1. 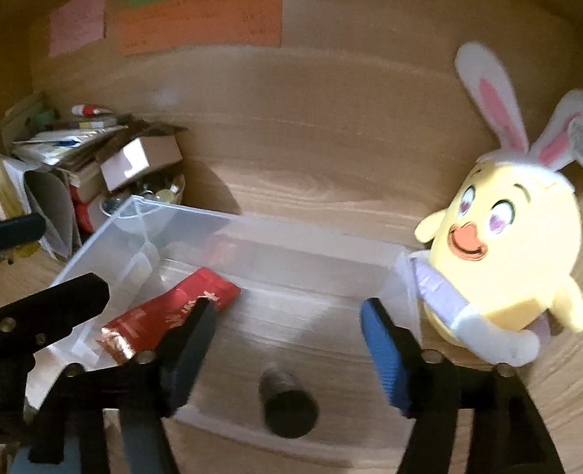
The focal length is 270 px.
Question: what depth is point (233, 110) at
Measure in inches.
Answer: 10.4in

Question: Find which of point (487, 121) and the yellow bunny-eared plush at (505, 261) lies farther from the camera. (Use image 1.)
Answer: Point (487, 121)

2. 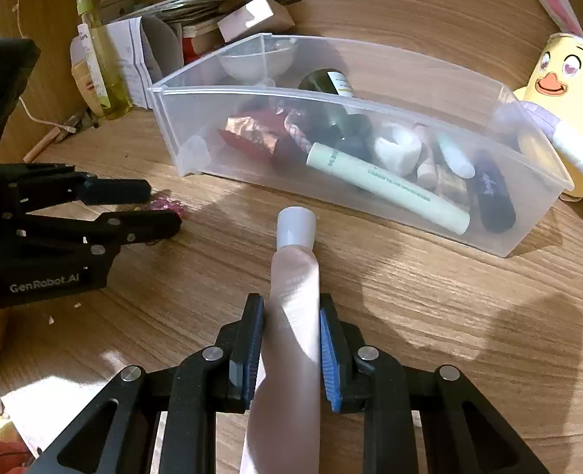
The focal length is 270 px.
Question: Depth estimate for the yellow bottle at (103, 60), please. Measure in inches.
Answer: 9.2in

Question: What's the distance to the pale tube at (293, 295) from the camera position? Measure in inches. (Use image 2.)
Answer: 4.3in

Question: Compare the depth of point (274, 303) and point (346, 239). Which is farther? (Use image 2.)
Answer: Point (346, 239)

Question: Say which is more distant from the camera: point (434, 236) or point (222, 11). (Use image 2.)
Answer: Point (222, 11)

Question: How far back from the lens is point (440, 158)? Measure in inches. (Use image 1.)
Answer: 9.7in

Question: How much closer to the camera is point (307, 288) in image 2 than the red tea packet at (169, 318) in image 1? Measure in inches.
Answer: 3.7in

